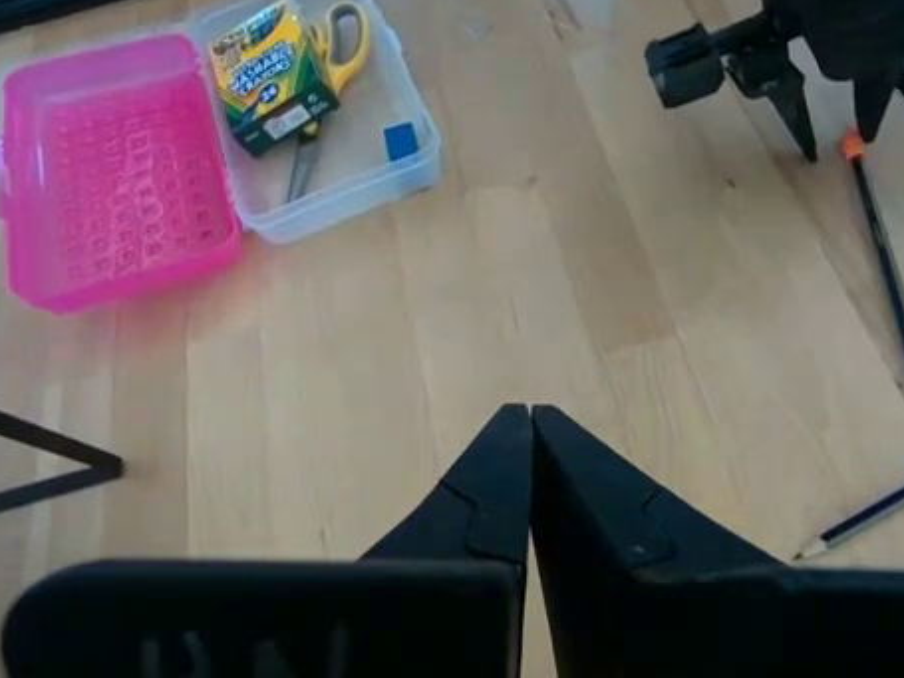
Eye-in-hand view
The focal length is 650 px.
Which way does the pencil at 895,498 slide in the picture if it's pulled toward the blue eraser at 400,134, right or left?
left
In the image, which direction should the pencil at 895,498 be nudged to increase its distance from the scissors at 342,68, right or left?
right
A shout from the camera bounces off each object. Which of the scissors at 342,68 or the pencil at 895,498 sends its echo back slower?
the scissors
Moving the scissors at 342,68 and the pencil at 895,498 only sideways so that one eclipses the other as seen from the camera, which does the eclipsing, the pencil at 895,498 or the scissors at 342,68?
the pencil
